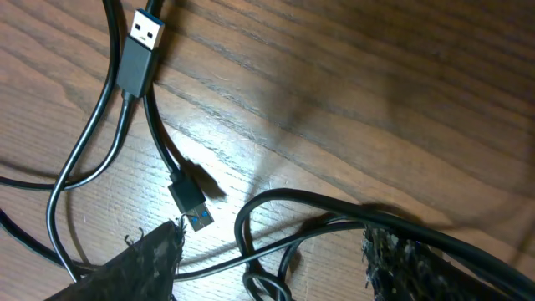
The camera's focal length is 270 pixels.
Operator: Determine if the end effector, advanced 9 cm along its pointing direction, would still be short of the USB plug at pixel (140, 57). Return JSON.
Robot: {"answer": false}
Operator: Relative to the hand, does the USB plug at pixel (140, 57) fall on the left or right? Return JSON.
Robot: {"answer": "left"}
